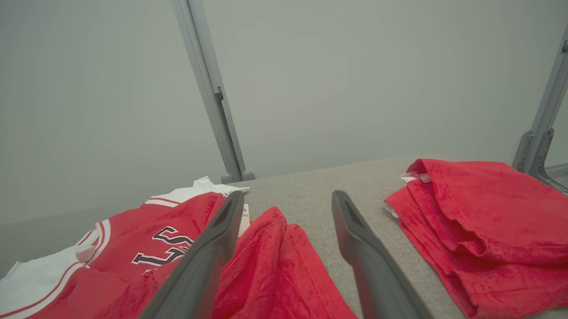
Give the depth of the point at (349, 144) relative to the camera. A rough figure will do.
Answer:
0.67 metres
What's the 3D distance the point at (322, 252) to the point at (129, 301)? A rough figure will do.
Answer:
0.17 metres
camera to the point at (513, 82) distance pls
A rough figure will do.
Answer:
0.59 metres
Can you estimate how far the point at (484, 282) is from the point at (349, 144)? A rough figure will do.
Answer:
0.55 metres
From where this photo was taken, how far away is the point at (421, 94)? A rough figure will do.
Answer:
0.61 metres
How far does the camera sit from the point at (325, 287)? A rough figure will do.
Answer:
0.17 metres
